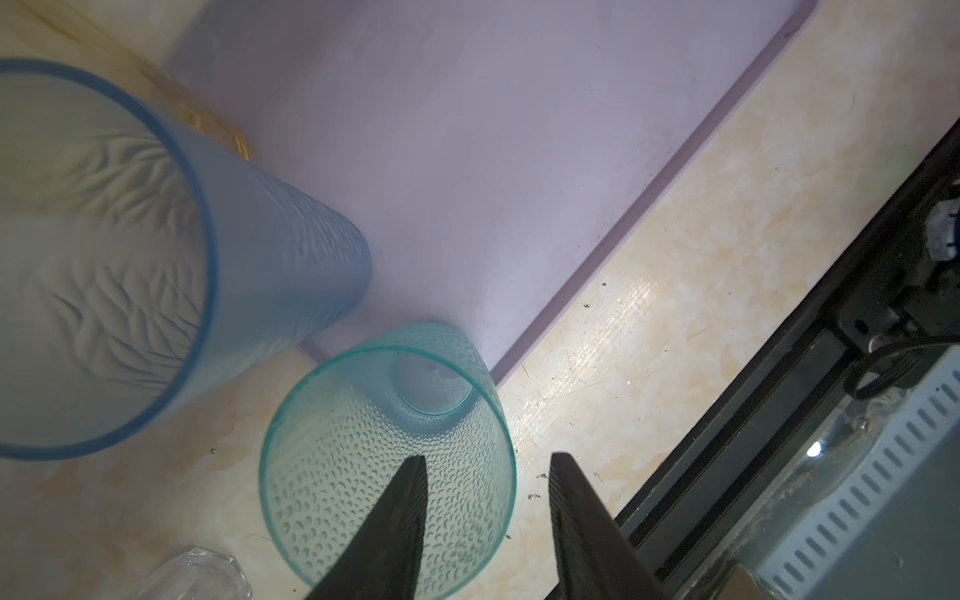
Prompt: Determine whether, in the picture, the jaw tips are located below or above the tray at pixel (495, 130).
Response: below

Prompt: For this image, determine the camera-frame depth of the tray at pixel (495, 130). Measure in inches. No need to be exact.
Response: ~8 inches

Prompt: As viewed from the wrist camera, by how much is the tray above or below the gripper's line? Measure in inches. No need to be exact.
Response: up by 3 inches

